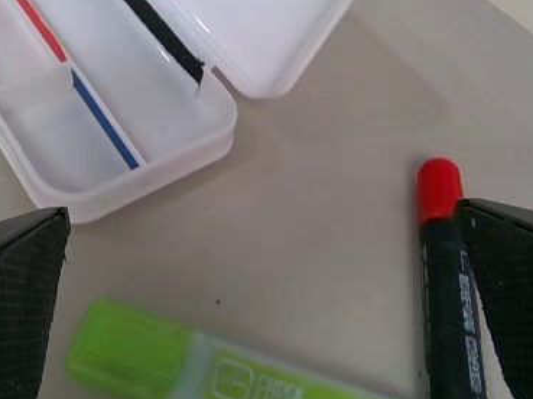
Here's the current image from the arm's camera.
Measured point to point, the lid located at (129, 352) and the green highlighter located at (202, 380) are 1.0 inches apart.
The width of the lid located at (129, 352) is 1.4 inches.
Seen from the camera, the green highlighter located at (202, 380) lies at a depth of 7.1 inches.
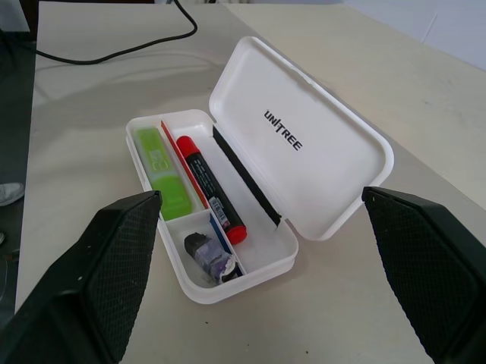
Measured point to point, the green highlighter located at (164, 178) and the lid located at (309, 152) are 4.5 inches apart.
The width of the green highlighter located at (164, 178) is 0.9 inches.
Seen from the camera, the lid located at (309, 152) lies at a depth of 8.6 inches.
